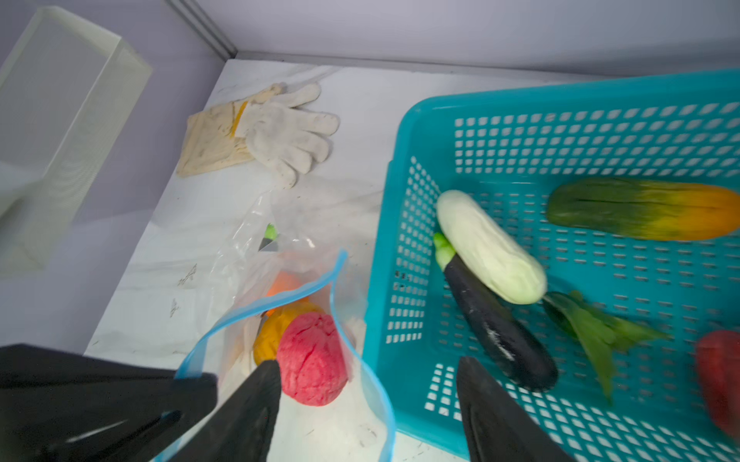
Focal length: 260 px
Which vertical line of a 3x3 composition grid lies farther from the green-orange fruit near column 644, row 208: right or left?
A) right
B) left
B)
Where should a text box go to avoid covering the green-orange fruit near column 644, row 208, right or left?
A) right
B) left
B)
